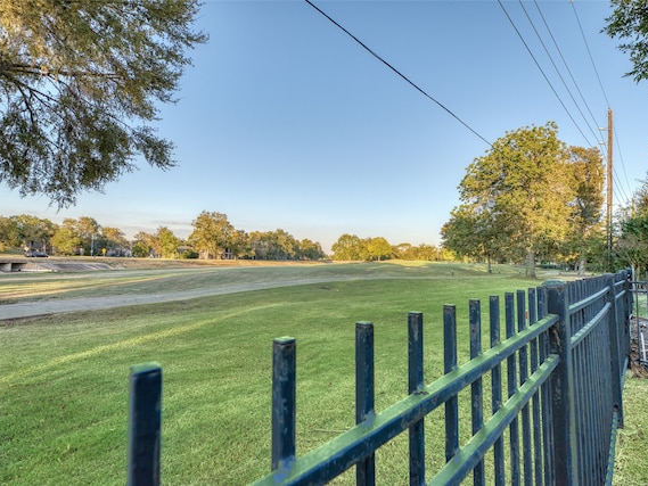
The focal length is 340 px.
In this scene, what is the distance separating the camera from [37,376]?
4.22 m

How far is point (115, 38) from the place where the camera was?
199 inches

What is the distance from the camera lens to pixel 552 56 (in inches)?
364

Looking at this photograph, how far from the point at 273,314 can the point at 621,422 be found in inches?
256

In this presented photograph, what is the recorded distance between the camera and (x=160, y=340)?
5.89 metres

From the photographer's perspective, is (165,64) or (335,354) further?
(165,64)

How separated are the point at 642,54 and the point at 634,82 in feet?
1.85

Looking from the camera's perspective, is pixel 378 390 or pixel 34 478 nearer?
pixel 34 478

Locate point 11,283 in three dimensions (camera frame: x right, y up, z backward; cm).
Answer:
(-1600, -212, -1775)

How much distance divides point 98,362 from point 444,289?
1217 cm

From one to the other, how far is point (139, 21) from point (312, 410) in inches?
248

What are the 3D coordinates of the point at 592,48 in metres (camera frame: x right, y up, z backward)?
(8.51, 6.15, -10.72)

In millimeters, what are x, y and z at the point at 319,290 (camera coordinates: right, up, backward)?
(-171, -1923, -13689)

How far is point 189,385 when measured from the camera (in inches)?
152

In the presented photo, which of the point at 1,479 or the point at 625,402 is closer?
the point at 1,479

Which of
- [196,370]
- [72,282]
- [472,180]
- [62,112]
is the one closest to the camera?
[196,370]

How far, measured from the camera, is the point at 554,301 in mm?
1683

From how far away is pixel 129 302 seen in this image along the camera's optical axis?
37.1 ft

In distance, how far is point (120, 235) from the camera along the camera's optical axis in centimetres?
7871

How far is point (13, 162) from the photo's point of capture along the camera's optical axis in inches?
239

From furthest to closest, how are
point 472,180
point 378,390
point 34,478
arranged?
point 472,180, point 378,390, point 34,478

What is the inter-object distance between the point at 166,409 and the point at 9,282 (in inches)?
847

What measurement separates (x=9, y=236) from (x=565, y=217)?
55.2 metres
